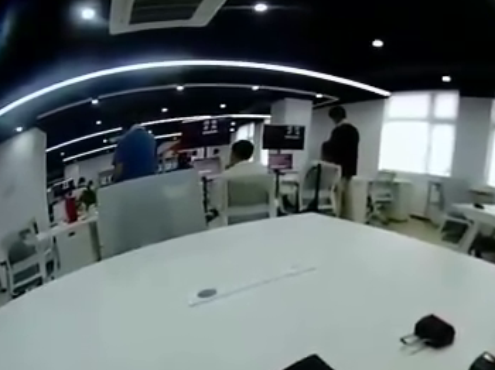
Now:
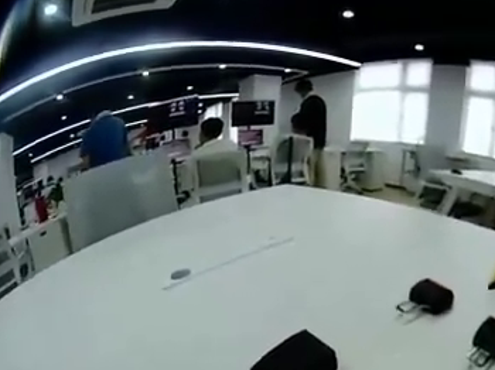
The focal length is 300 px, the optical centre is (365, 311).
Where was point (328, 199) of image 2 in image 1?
[351, 231]
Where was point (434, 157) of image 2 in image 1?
[458, 190]
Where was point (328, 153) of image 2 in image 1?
[356, 182]
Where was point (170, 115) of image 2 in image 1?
[203, 132]
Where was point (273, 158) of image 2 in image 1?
[301, 184]
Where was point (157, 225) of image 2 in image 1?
[186, 242]
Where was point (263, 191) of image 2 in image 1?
[290, 217]
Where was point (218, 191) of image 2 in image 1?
[246, 213]
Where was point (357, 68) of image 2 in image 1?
[386, 97]
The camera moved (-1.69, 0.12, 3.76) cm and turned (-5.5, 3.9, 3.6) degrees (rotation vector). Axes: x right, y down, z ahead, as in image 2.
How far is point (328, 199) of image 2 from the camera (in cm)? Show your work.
Same point in image 1: (351, 231)
Lens distortion: too large to triangulate
Depth ≈ 87.8 cm
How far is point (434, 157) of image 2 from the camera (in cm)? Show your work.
Same point in image 1: (458, 190)
Lens distortion: too large to triangulate
Depth ≈ 252.7 cm
